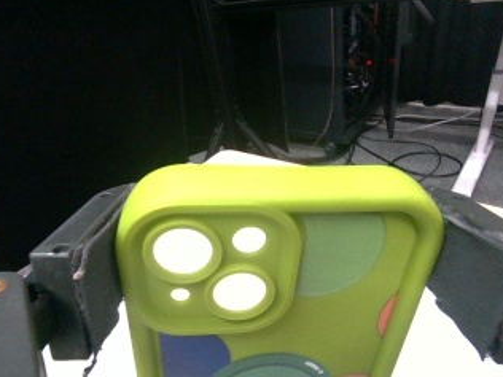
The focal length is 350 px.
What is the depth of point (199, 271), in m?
0.076
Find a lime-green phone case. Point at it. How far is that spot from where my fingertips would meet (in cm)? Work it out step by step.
Where the fingertips would meet: pixel (267, 205), depth ≈ 11.2 cm
Lime-green phone case: pixel (276, 256), depth ≈ 7.7 cm
Forward = object depth − fingertip depth = 7.7 − 11.2 = -3.5 cm
Right of the fingertips ≈ -0.1 cm
Down from the fingertips ≈ 0.9 cm
Total distance = √(forward² + right² + down²) = √((-3.5)² + (-0.1)² + 0.9²) = 3.6 cm
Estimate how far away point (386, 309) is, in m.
0.087
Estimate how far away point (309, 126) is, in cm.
167.5
